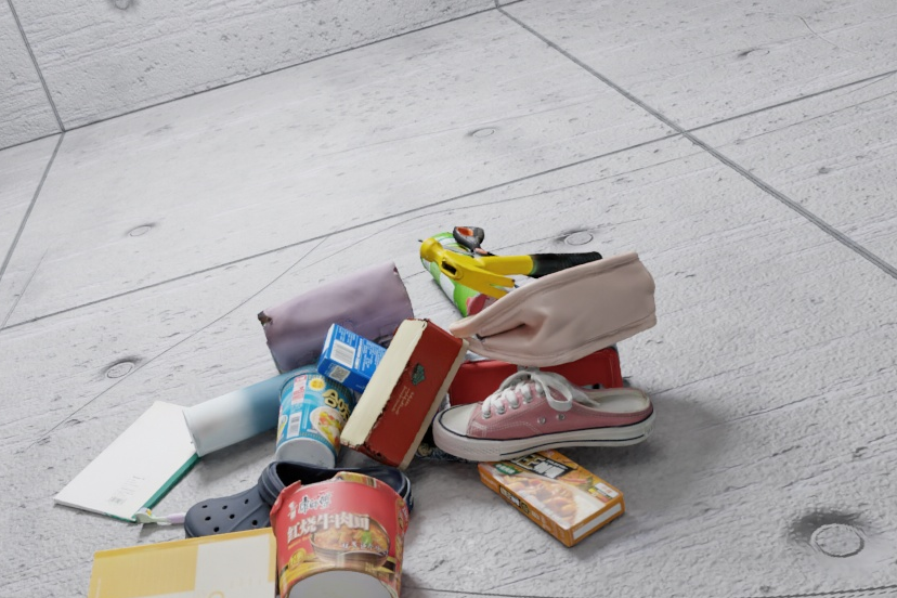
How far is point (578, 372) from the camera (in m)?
1.135
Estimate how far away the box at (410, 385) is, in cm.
113.2
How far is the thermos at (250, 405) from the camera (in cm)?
127.1
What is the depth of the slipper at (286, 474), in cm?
106.0
